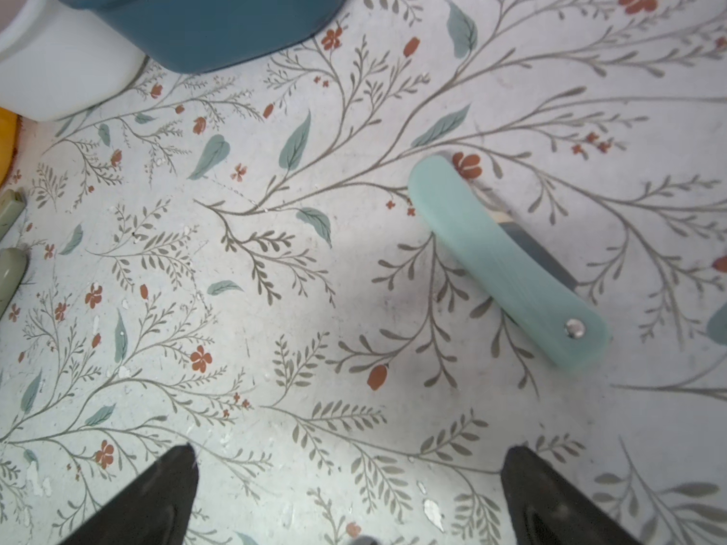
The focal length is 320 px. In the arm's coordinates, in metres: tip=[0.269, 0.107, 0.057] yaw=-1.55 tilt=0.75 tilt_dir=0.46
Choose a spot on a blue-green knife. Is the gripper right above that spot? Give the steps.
Blue-green knife: pixel (561, 323)
Where the gripper would land: (393, 431)
Gap right in the image ≈ 0.066 m
Gap up in the image ≈ 0.041 m
Image right, in the arm's axes = (cos(yaw), sin(yaw)) = (cos(-1.55), sin(-1.55)) = (0.021, -1.000)
Image up, in the arm's axes = (-sin(yaw), cos(yaw)) = (1.000, 0.021)
Move = gap right × image right + gap up × image up = 0.066 × (0.021, -1.000) + 0.041 × (1.000, 0.021) = (0.042, -0.065) m
Target = tip + move = (0.269, 0.107) + (0.042, -0.065) = (0.311, 0.042) m
Distance to move = √(0.042² + (-0.065)²) = 0.077 m
Lined up (within 0.02 m)? 0.077 ≥ 0.02, so no
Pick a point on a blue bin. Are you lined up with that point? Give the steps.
Blue bin: pixel (195, 34)
Where the gripper would land: (393, 431)
Gap right in the image ≈ -0.092 m
Gap up in the image ≈ 0.185 m
Image right, in the arm's axes = (cos(yaw), sin(yaw)) = (cos(-1.55), sin(-1.55)) = (0.021, -1.000)
Image up, in the arm's axes = (-sin(yaw), cos(yaw)) = (1.000, 0.021)
Move = gap right × image right + gap up × image up = -0.092 × (0.021, -1.000) + 0.185 × (1.000, 0.021) = (0.183, 0.096) m
Target = tip + move = (0.269, 0.107) + (0.183, 0.096) = (0.452, 0.203) m
Distance to move = √(0.183² + 0.096²) = 0.207 m
Lined up (within 0.02 m)? 0.207 ≥ 0.02, so no
